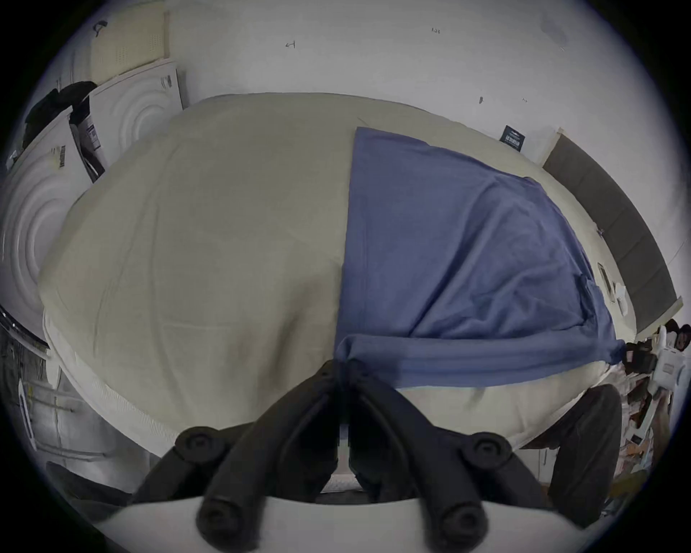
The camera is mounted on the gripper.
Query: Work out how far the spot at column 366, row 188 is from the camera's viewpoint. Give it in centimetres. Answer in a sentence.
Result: The spot at column 366, row 188 has a depth from the camera of 24.4cm.
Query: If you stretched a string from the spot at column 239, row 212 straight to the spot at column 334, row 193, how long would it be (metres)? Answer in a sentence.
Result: The distance from the spot at column 239, row 212 to the spot at column 334, row 193 is 0.113m.
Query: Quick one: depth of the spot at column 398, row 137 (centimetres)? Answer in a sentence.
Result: The spot at column 398, row 137 appears at a camera distance of 33.0cm.
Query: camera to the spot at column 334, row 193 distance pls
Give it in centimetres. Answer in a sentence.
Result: The spot at column 334, row 193 sits 23.1cm from the camera.
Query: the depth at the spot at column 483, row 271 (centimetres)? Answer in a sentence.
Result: The range from the camera to the spot at column 483, row 271 is 19.6cm.
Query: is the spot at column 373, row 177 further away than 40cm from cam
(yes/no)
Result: no
